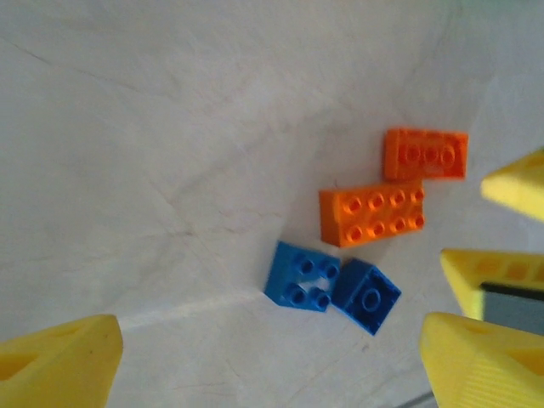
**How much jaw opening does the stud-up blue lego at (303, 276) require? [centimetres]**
~3.6 centimetres.

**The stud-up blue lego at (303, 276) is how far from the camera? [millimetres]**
~176 millimetres.

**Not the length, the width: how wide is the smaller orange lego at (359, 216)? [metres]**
~0.031 metres.

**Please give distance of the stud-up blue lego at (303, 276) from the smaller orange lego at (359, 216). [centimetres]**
~4.7 centimetres.

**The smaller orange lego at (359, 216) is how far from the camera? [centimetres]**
~18.6 centimetres.

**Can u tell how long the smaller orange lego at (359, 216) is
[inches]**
~2.6 inches.

